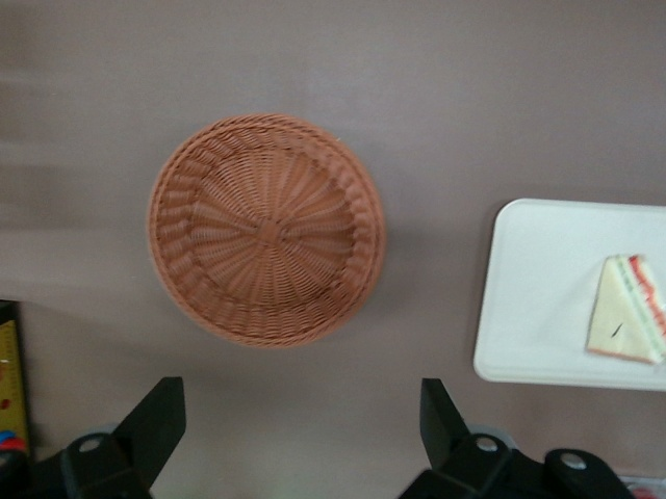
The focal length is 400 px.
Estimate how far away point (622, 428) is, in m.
0.615
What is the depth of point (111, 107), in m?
0.515
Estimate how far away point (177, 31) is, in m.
0.493
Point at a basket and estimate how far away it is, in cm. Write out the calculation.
Location: (266, 234)
Edges: (149, 230), (384, 230)
Size in pixels = 384 - 149 = 235 px
Actual size ≈ 28.9 cm
Depth = focal length · actual size / size in pixels = 400 · 28.9 / 235 = 49.2 cm
